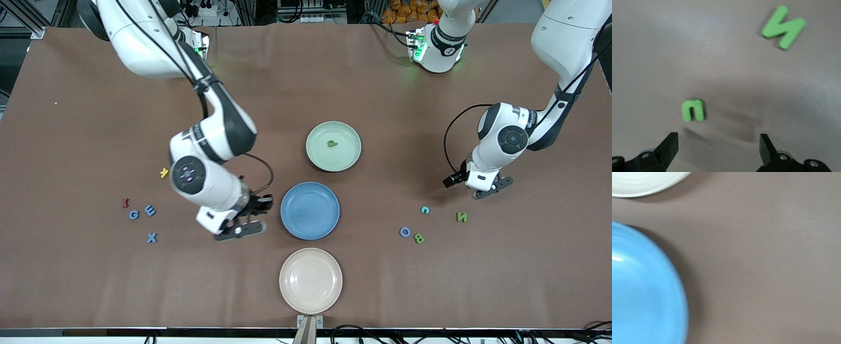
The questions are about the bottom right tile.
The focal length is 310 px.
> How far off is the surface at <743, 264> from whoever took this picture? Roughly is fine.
13 inches
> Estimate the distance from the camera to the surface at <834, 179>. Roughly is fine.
12 inches
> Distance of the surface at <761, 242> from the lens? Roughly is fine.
13 inches
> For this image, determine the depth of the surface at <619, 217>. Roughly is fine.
13 inches
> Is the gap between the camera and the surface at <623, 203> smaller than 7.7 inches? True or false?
False
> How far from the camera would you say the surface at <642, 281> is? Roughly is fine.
13 inches
